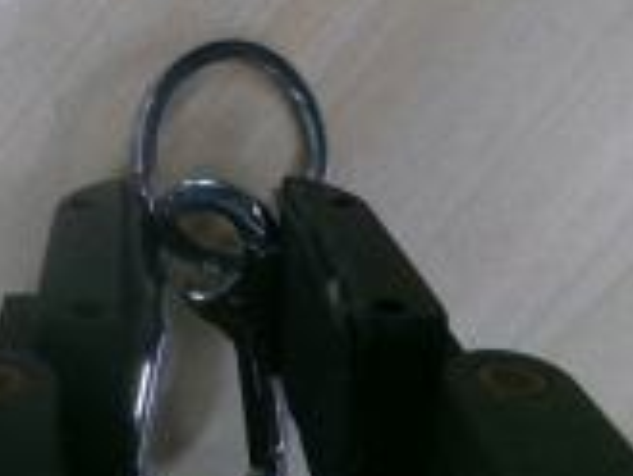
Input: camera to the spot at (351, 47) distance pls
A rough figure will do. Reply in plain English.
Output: The estimated depth of the spot at (351, 47) from the camera is 118 millimeters.
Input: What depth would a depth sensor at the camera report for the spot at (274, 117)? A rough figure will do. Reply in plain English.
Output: Along the camera's viewing axis, the spot at (274, 117) is 116 millimeters out.
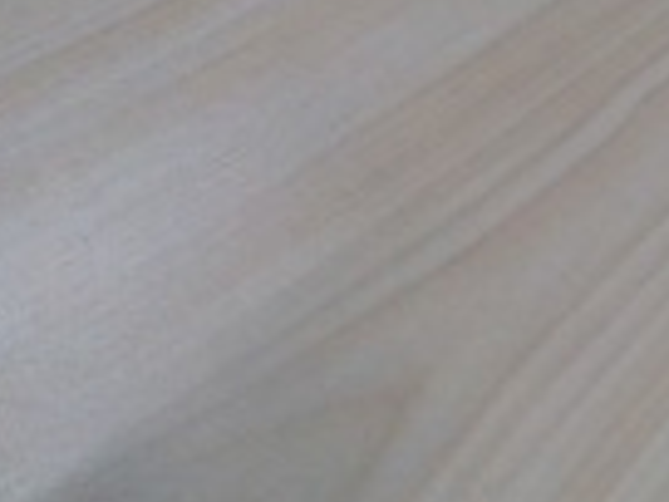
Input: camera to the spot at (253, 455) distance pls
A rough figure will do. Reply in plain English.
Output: The estimated depth of the spot at (253, 455) from the camera is 146 millimeters.
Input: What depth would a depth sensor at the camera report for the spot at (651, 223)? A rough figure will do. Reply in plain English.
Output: Along the camera's viewing axis, the spot at (651, 223) is 194 millimeters out.
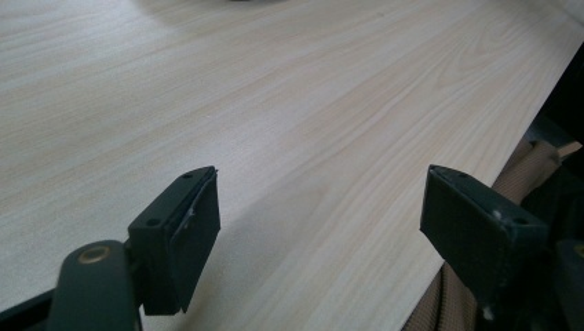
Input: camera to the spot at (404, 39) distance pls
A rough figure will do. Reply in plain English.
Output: The estimated depth of the spot at (404, 39) from the camera is 248 millimeters.
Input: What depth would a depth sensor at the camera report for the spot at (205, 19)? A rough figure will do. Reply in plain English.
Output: Along the camera's viewing axis, the spot at (205, 19) is 193 millimeters out.
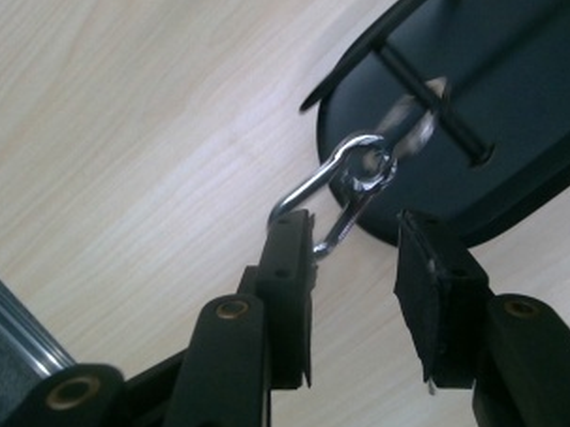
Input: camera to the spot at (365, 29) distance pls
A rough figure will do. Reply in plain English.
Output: The estimated depth of the spot at (365, 29) from the camera is 271 millimeters.
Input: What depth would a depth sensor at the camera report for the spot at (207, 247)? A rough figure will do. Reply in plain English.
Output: Along the camera's viewing axis, the spot at (207, 247) is 309 millimeters out.
